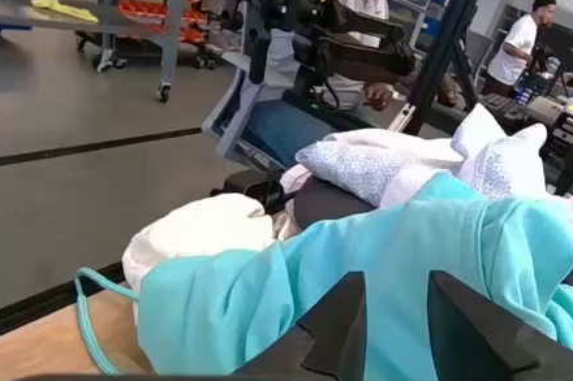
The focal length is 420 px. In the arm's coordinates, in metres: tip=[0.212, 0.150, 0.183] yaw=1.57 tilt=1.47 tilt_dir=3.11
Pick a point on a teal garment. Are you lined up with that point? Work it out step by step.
Teal garment: at (224, 301)
Where the gripper would land if lowered straight down: below the image
Offset right in the image: about -0.053 m
Offset up in the image: about 0.111 m
Image right, in the arm's axes = (cos(yaw), sin(yaw)) = (cos(1.57), sin(1.57)) = (0.001, 1.000)
Image up, in the arm's axes = (-sin(yaw), cos(yaw)) = (-1.000, 0.001)
Move = offset right * image right + offset up * image up = -0.053 * (0.001, 1.000) + 0.111 * (-1.000, 0.001) = (-0.111, -0.053) m
New position = tip + move = (0.212, 0.150) + (-0.111, -0.053) = (0.101, 0.097) m
Length of the move = sqrt((-0.111)^2 + (-0.053)^2) = 0.123 m
Lined up (within 0.02 m)? 0.123 >= 0.02, so no
